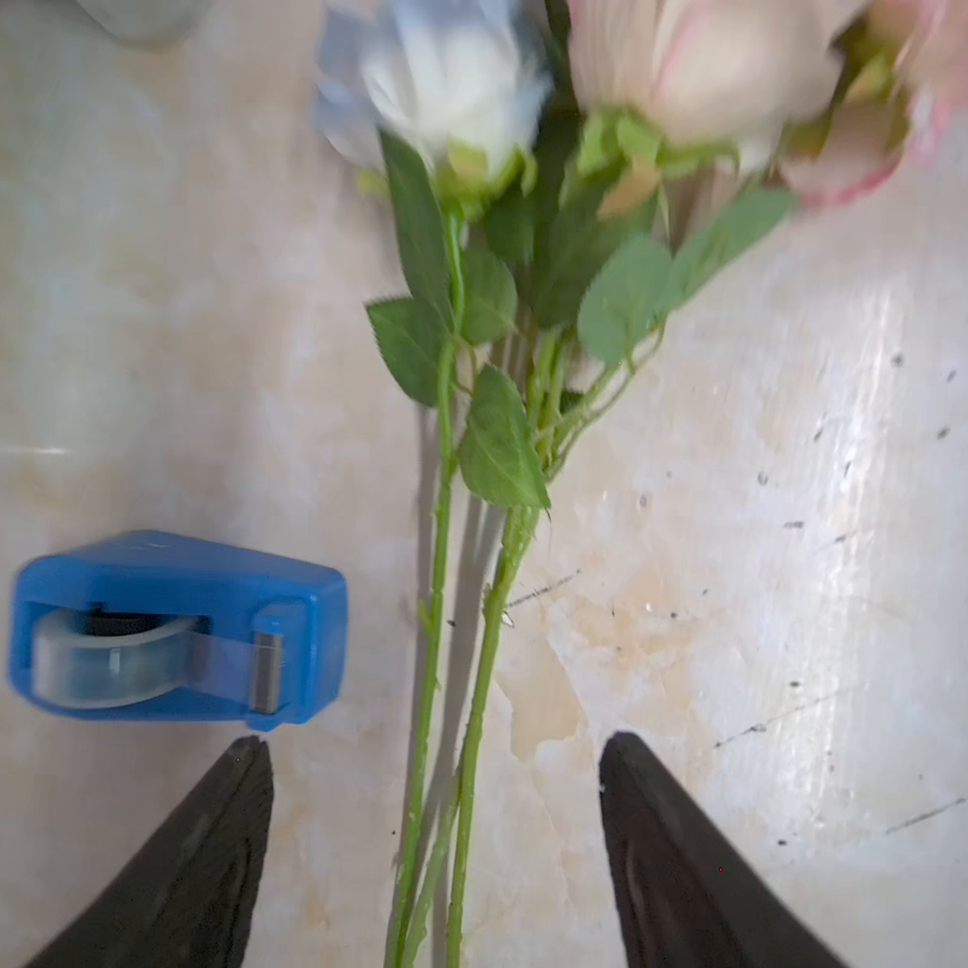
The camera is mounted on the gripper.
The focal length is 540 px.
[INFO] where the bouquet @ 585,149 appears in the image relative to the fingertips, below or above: Above.
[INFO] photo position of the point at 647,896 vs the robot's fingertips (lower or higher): Lower.
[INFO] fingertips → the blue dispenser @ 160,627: 5.2 in.
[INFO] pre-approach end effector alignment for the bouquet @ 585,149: 1.8 in to the right, then 3.7 in up.
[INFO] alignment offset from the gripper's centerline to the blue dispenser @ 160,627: 3.7 in to the left, then 1.8 in down.
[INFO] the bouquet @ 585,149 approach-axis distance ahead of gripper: 4.6 in.
